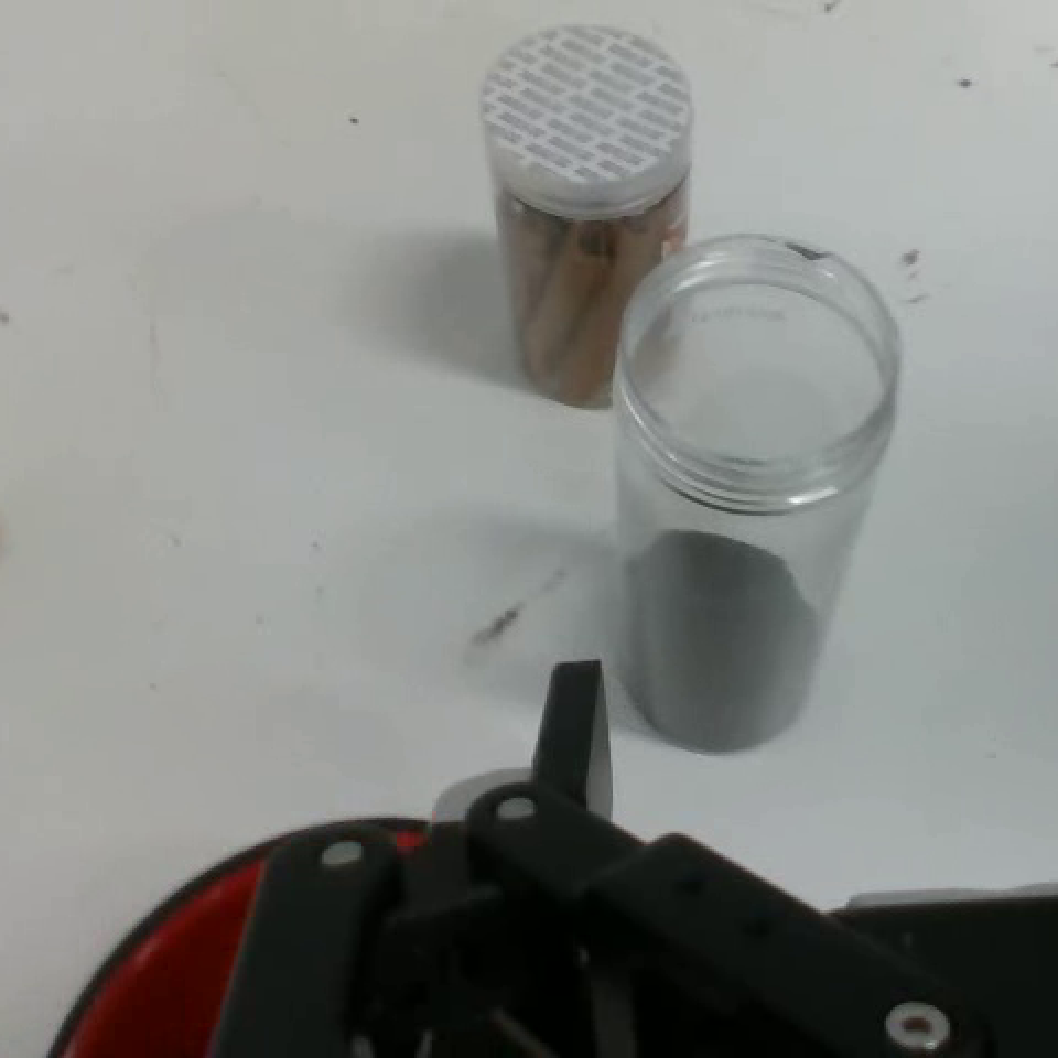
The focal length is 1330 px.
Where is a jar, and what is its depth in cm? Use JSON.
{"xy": [759, 347], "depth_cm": 29.0}
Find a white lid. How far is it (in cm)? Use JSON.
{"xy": [587, 115], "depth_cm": 39.8}
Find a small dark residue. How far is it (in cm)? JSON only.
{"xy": [490, 633], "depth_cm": 44.6}
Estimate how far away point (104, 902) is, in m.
0.401
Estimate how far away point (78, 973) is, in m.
0.392
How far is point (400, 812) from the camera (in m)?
0.417
